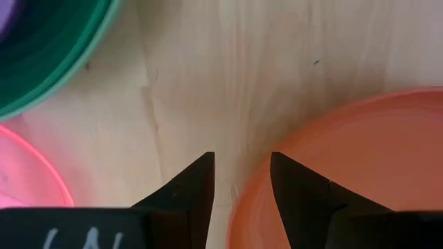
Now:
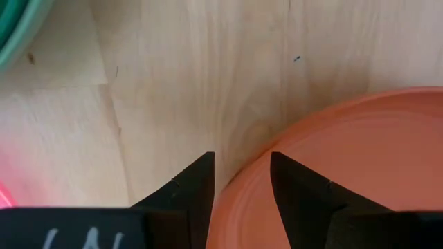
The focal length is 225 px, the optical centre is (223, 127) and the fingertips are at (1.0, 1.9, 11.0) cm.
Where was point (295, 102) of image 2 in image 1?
[314, 101]
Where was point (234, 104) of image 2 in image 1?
[259, 103]
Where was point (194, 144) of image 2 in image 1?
[222, 138]
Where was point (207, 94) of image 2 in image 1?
[234, 94]
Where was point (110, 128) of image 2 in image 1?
[149, 125]
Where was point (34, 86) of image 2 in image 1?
[88, 89]
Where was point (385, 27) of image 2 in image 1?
[399, 32]
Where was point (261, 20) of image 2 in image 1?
[284, 28]
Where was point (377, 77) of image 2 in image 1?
[390, 78]
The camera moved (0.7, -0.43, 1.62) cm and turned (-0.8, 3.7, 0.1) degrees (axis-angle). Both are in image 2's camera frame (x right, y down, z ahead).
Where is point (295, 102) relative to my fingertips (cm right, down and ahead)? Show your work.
Same point in image 1: (314, 101)
Lens distortion: small
Without the rotation = (314, 101) rotated by (0.8, -3.7, -0.1) degrees = (298, 98)
Disparity in y = 98 - 102 = -4 px, too small to triangulate
Estimated depth ≈ 12.8 cm
Right of the camera = (x - centre x) · depth / focal length = (295 - 223) · 12.8 / 225 = 4.1 cm
Down from the camera = (y - centre y) · depth / focal length = (102 - 127) · 12.8 / 225 = -1.4 cm
Offset = (right, down, depth) - fingertips = (4.1, -1.4, 12.8) - (1.0, 1.9, 11.0) = (3.1, -3.3, 1.8) cm
If I closed now, would that point be between the fingertips? no
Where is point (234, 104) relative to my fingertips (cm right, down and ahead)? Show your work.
Same point in image 1: (259, 103)
Lens distortion: small
Without the rotation = (259, 103) rotated by (0.8, -3.7, -0.1) degrees = (244, 100)
Disparity in x = 244 - 234 = 10 px
Pixels from centre = 244 - 223 = 21 px
Depth = (focal length · move right - pixels from centre · move ahead) / disparity = (225 · 0.7 - 21 · 1.62) / 10 = (157.5 - 34.02) / 10 = 123.48 / 10 = 12.3 cm
Right of the camera = (x - centre x) · depth / focal length = (234 - 223) · 12.3 / 225 = 0.6 cm
Down from the camera = (y - centre y) · depth / focal length = (104 - 127) · 12.3 / 225 = -1.3 cm
Offset = (right, down, depth) - fingertips = (0.6, -1.3, 12.3) - (1.0, 1.9, 11.0) = (-0.4, -3.2, 1.3) cm
If I closed now, would that point be between the fingertips? no
